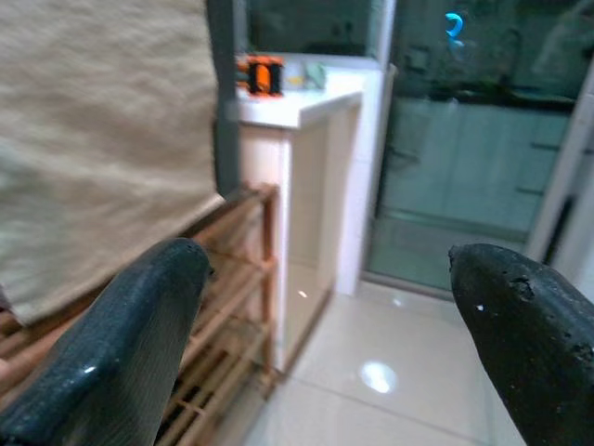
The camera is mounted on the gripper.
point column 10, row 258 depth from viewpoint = 0.32 m
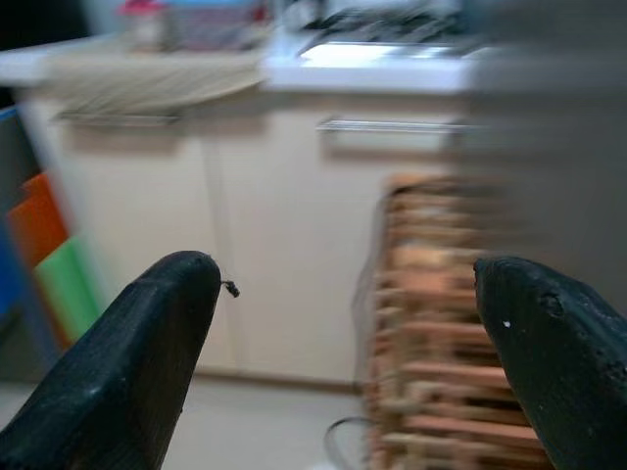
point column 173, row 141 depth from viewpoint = 0.62 m
